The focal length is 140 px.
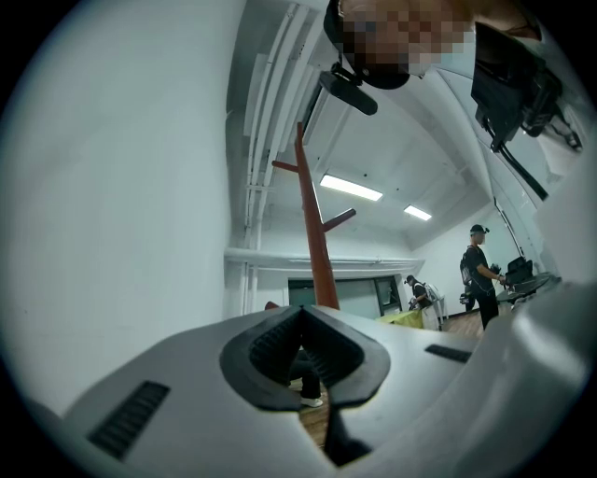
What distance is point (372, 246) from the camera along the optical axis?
130.79 inches

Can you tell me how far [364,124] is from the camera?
1582 mm

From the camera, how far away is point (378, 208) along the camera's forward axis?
10.107 feet

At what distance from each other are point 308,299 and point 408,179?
10.591 feet

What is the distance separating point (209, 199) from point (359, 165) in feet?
7.66

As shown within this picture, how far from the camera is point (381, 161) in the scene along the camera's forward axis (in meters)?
2.08

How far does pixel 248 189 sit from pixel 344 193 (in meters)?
1.84

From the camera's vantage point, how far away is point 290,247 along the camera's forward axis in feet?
8.36

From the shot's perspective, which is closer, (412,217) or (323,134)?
(323,134)

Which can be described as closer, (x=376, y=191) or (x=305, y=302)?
(x=376, y=191)

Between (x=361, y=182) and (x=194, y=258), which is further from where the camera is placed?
(x=361, y=182)

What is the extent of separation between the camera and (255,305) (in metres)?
1.93

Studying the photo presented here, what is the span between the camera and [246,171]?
74.94 inches

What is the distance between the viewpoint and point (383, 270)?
125.82 inches

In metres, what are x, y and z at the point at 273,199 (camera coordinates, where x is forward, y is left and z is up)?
(2.595, 0.455, 0.749)

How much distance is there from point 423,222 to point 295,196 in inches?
161.33

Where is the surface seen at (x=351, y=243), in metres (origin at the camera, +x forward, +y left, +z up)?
(3.142, -1.235, -0.103)
